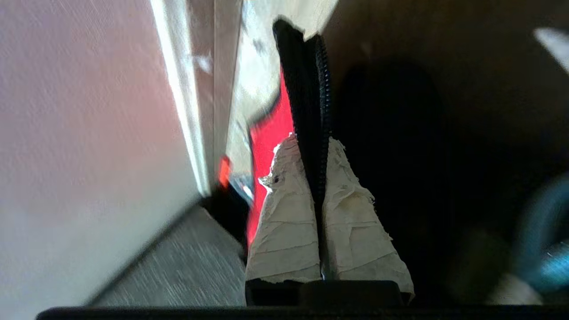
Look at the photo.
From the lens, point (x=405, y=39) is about sixteen centimetres away.
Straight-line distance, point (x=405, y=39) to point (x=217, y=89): twenty-six centimetres.
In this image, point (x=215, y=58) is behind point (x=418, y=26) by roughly sixteen centimetres.
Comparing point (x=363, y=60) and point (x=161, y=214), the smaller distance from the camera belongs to point (x=363, y=60).
